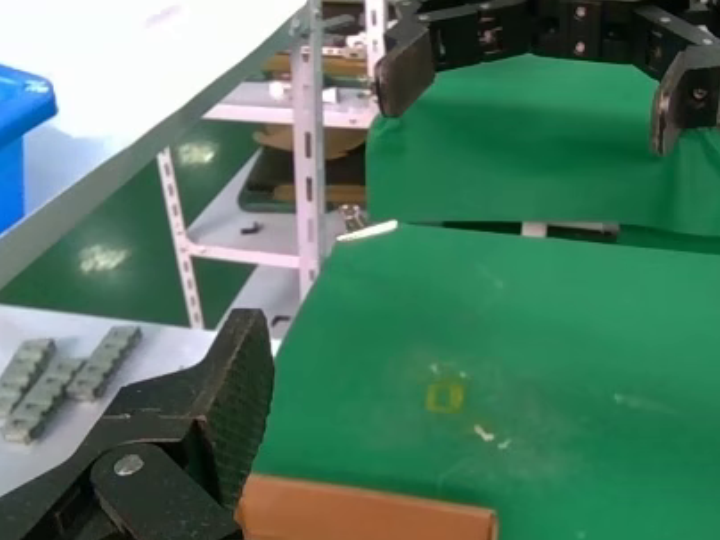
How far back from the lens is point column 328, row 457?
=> 62.7 cm.
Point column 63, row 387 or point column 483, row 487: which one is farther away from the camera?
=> Point column 63, row 387.
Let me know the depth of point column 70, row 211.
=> 41.2 cm.
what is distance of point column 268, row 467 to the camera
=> 62.2 cm.
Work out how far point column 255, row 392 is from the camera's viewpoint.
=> 14.5 cm.
